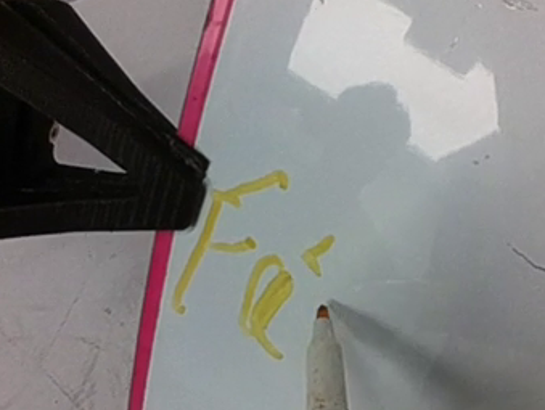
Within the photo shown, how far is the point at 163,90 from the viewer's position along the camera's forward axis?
451 millimetres

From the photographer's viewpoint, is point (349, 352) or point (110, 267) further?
point (110, 267)

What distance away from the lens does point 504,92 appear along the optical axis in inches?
4.05

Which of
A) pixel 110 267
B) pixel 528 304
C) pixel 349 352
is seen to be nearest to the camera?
pixel 528 304

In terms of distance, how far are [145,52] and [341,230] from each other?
0.406 meters

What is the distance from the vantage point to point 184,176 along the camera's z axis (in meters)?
0.138

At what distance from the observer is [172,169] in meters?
0.137

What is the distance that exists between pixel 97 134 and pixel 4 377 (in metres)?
0.247

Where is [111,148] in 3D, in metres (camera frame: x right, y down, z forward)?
(-0.040, -0.014, 0.136)

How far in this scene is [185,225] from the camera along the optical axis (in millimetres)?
143

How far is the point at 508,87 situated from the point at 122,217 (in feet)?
0.325

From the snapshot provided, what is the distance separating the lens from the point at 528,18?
0.097 meters

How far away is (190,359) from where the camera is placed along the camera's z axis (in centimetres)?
15.7

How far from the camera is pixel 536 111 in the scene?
101 mm

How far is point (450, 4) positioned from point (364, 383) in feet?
0.306

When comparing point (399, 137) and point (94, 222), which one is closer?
point (399, 137)

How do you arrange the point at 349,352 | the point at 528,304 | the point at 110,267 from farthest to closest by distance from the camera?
1. the point at 110,267
2. the point at 349,352
3. the point at 528,304

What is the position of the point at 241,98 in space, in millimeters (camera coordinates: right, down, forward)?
(-7, -25, 128)

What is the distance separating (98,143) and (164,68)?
0.351 meters

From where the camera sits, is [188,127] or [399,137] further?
[188,127]

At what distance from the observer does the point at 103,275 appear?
1.152 ft

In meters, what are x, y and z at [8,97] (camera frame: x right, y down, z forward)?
(-0.071, -0.030, 0.136)

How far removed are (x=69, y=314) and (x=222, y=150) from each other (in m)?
0.248
